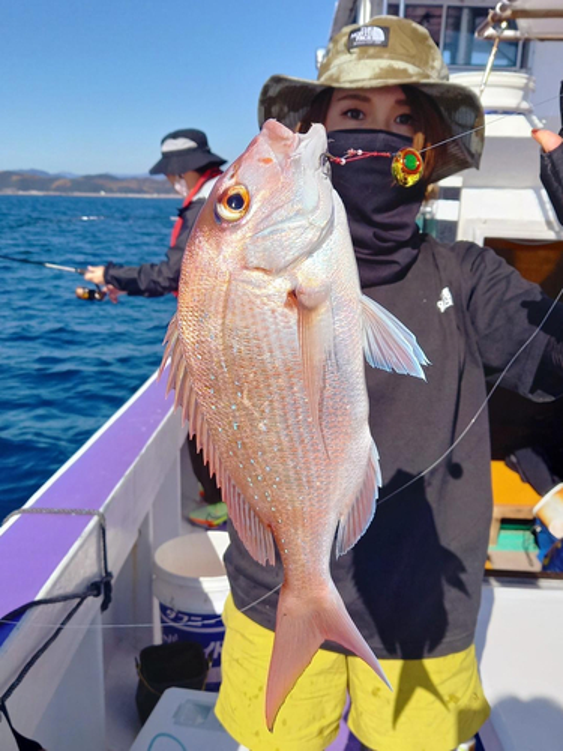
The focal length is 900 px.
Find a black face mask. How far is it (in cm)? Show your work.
Pixel: (377, 205)
Opposite edges: (359, 129), (394, 281)
Size in the image = sqrt((394 - 359)^2 + (281 - 129)^2) = 156 px
Physical size: about 23.0 cm
Distance from the camera = focal length * physical size / size in the image = 900 * 23.0 / 156 = 132.7 cm
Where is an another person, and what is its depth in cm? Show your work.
Pixel: (165, 275)
Opposite edges: (168, 134), (192, 521)
Size in the image = sqrt((192 - 168)^2 + (521 - 134)^2) = 388 px
Physical size: about 144.7 cm
Distance from the camera = focal length * physical size / size in the image = 900 * 144.7 / 388 = 335.6 cm
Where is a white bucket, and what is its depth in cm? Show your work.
Pixel: (194, 594)
Opposite edges: (186, 535), (207, 690)
Size in the image = sqrt((207 - 186)^2 + (690 - 535)^2) = 156 px
Physical size: about 34.2 cm
Distance from the camera = focal length * physical size / size in the image = 900 * 34.2 / 156 = 197.3 cm
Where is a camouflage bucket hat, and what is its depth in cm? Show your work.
Pixel: (379, 69)
Opposite edges: (273, 75), (481, 108)
Size in the image = sqrt((481 - 273)^2 + (108 - 75)^2) = 211 px
Physical size: about 31.9 cm
Distance from the camera = focal length * physical size / size in the image = 900 * 31.9 / 211 = 136.1 cm
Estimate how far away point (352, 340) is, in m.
1.063
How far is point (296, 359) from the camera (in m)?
1.064
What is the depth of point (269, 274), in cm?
106.6
